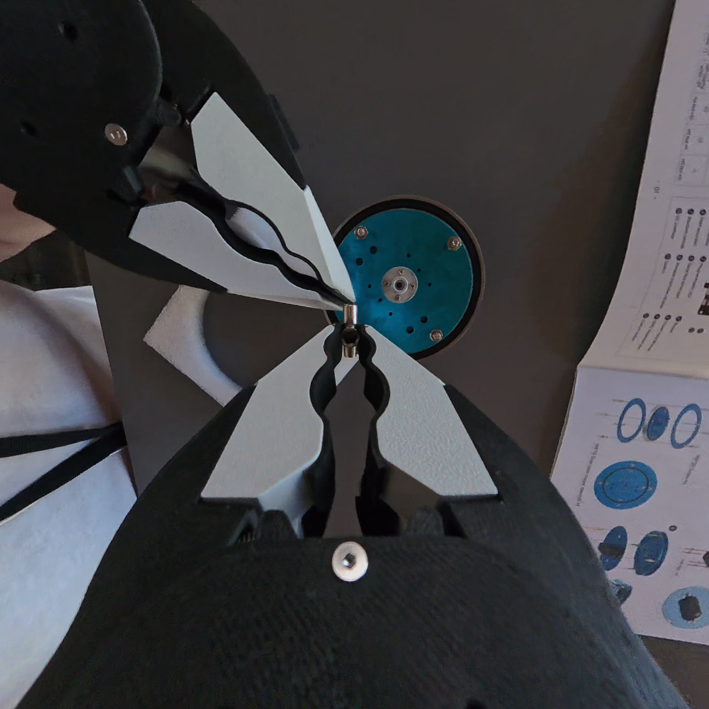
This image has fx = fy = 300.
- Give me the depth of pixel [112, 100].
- about 91 millimetres
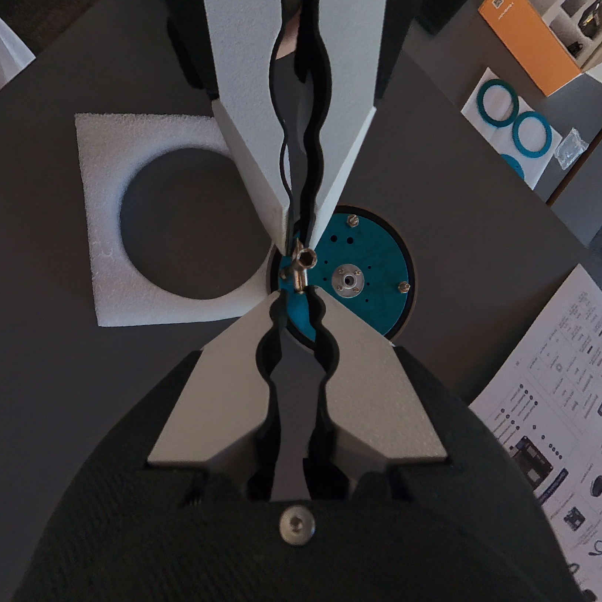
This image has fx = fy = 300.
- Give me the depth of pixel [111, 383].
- about 175 millimetres
